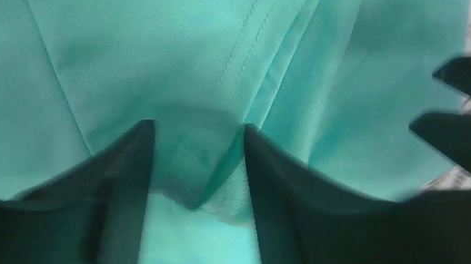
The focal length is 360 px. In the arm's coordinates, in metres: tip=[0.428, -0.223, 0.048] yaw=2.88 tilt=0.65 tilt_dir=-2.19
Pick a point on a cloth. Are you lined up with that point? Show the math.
Cloth: at (288, 0)
Where the gripper would land if lowered vertically: (192, 125)
Gap right in the image ≈ 0.037 m
Gap up in the image ≈ 0.054 m
Image right, in the arm's axes = (cos(yaw), sin(yaw)) = (cos(2.88), sin(2.88)) = (-0.966, 0.259)
Image up, in the arm's axes = (-sin(yaw), cos(yaw)) = (-0.259, -0.966)
Move = gap right × image right + gap up × image up = 0.037 × (-0.966, 0.259) + 0.054 × (-0.259, -0.966) = (-0.050, -0.043) m
Target = tip + move = (0.428, -0.223) + (-0.050, -0.043) = (0.378, -0.266) m
Length of the move = √((-0.050)² + (-0.043)²) = 0.066 m
Lined up (within 0.02 m)? 0.066 ≥ 0.02, so no
